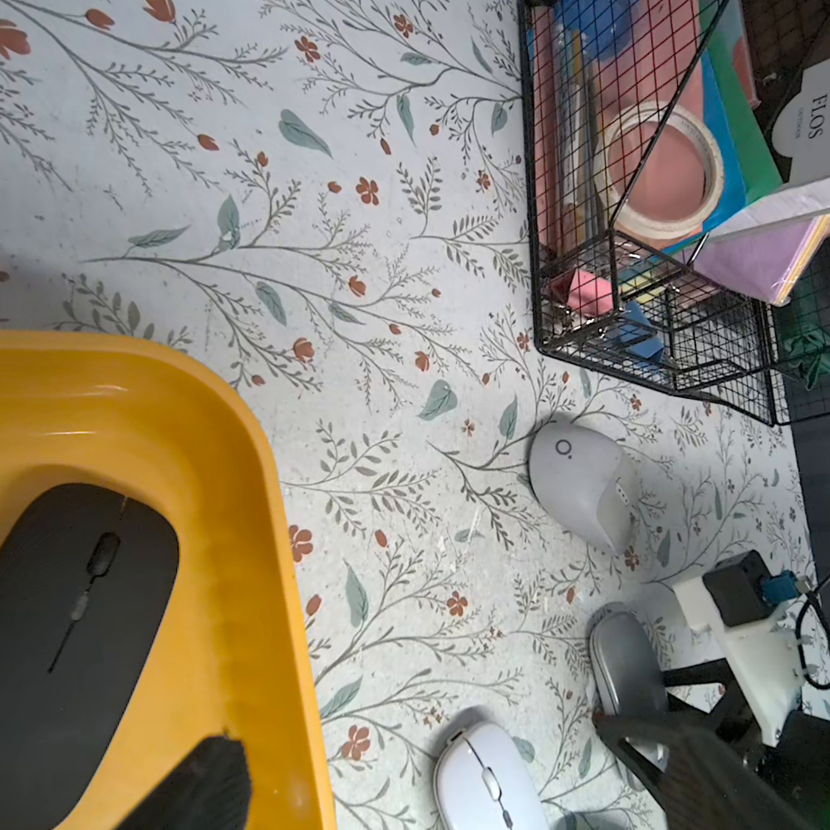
If the two objects were slid sideways until they lined up along the camera's line of sight, which would be blocked from view, the black mouse @ 14,717 or the white mouse @ 579,468? the white mouse
Turn this photo 90° to the right: does the white mouse @ 579,468 end up below or above the black mouse @ 14,717? below
Project the centers of the white mouse @ 579,468 and the black mouse @ 14,717 onto the image's horizontal axis. Which end of the resulting interval, left or right, comes from the white mouse @ 579,468? right
